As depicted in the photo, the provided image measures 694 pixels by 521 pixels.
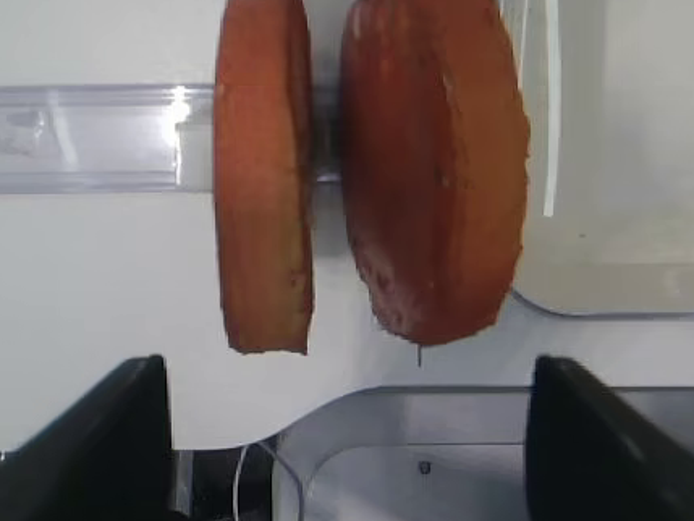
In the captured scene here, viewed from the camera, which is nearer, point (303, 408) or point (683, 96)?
point (683, 96)

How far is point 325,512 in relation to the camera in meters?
0.556

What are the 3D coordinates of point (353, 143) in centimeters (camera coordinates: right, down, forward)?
(0.2, -3.3, 22.4)

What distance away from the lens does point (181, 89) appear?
247 mm

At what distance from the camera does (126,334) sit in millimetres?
273

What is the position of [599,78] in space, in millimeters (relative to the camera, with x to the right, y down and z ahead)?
(79, -57, 247)

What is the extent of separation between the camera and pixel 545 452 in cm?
11.1

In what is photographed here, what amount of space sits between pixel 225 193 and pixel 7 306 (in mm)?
147

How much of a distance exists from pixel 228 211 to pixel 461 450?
41.5 cm

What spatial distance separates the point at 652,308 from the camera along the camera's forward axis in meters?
0.248

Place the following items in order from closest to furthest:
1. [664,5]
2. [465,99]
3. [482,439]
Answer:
[465,99] → [664,5] → [482,439]

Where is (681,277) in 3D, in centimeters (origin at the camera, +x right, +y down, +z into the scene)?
(10.9, 0.5, 26.1)

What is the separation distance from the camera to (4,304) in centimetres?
26.9

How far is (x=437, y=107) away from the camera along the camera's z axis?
0.161 m

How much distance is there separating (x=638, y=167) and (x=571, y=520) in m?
0.178

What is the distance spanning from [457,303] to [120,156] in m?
0.131

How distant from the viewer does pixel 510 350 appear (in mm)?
278

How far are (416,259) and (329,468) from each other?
0.389 metres

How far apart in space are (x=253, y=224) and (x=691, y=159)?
0.165 meters

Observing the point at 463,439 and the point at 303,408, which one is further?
the point at 463,439

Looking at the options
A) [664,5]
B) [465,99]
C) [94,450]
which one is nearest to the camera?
[94,450]

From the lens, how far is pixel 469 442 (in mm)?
533

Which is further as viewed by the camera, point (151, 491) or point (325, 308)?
point (325, 308)
